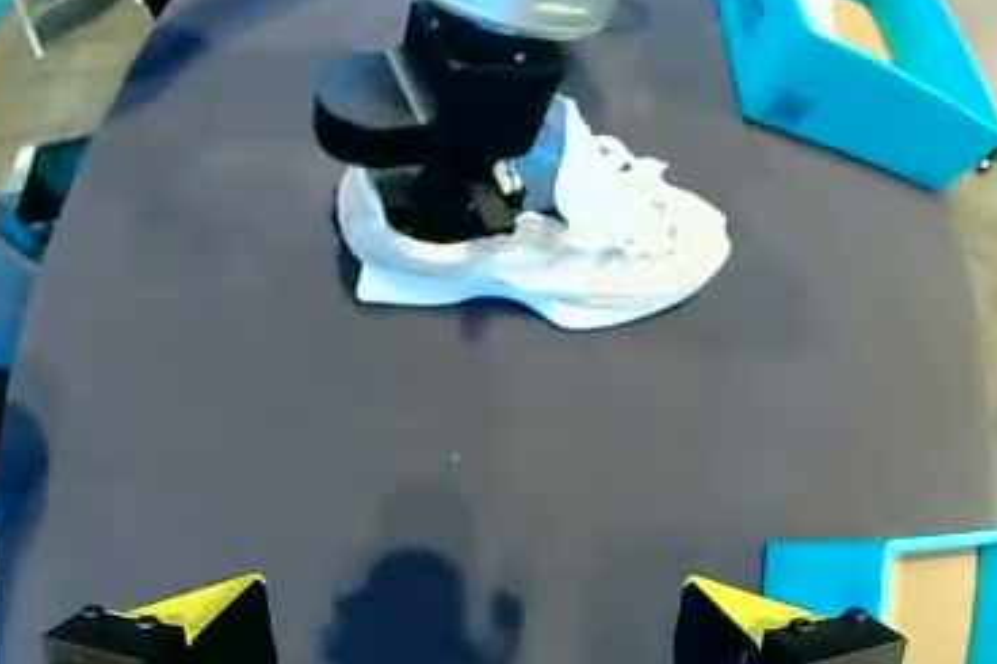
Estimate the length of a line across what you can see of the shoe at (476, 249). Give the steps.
True size ≈ 23.5 cm
Opposite edges: (355, 290), (669, 185)
Size in the image = √((669 − 355)² + (290 − 185)²) = 331 px
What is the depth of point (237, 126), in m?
0.448
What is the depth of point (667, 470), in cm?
40.4
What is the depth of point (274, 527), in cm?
37.5
